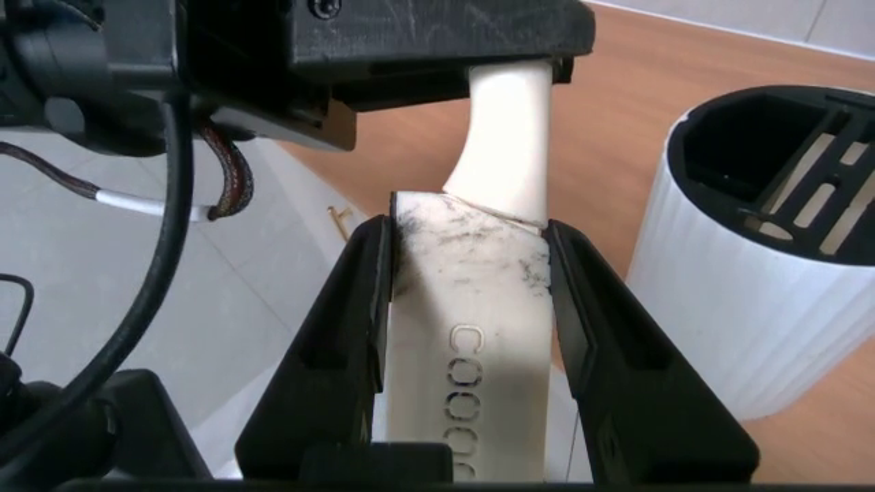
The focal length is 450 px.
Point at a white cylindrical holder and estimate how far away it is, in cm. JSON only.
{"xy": [760, 302], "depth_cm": 23.2}
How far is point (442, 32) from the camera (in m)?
0.115
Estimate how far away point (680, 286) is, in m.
0.274
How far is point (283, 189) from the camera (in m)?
1.079
